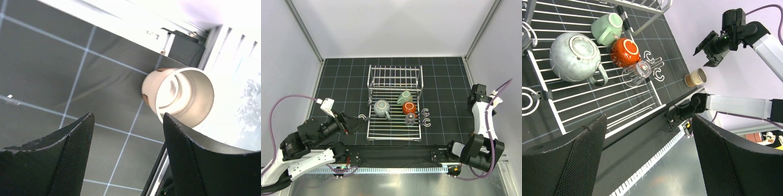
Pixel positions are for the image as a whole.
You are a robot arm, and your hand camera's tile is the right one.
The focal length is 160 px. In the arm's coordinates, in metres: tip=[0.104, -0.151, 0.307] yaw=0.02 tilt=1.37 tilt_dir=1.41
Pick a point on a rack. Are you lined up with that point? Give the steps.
Rack: pixel (583, 102)
Going straight down, the gripper lands at: (561, 149)
Gap right in the image ~ 0.028 m
Gap up in the image ~ 0.121 m
Image right, in the arm's axes = (cos(yaw), sin(yaw)) = (cos(0.02), sin(0.02)) = (1.000, 0.020)
Image up, in the arm's axes = (-sin(yaw), cos(yaw)) = (-0.020, 1.000)
Move = gap right * image right + gap up * image up = 0.028 * (1.000, 0.020) + 0.121 * (-0.020, 1.000) = (0.026, 0.122) m
Goal = tip + move = (0.104, -0.151) + (0.026, 0.122) = (0.130, -0.029) m
Distance to move = sqrt(0.026**2 + 0.122**2) = 0.125 m
Lined up (within 0.02 m)? 0.125 >= 0.02, so no
